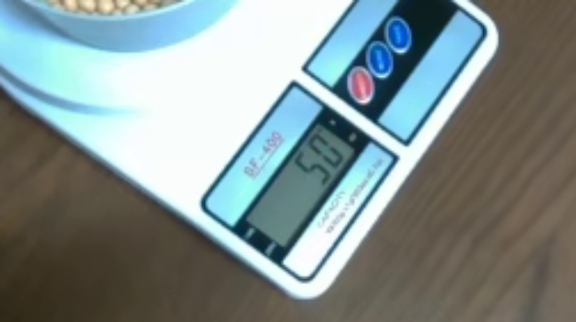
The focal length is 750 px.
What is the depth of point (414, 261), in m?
0.32
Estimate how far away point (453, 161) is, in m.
0.33
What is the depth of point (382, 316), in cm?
31.3
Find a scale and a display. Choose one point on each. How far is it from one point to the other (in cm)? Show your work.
Scale: pixel (270, 122), depth ≈ 30.7 cm
Display: pixel (307, 179), depth ≈ 30.6 cm
Offset in the image plane ≈ 2.8 cm
Depth offset = 30.7 − 30.6 = 0.1 cm
Straight-line distance = √(offset in the image plane² + depth offset²) = √(2.8² + 0.1²) = 2.8 cm
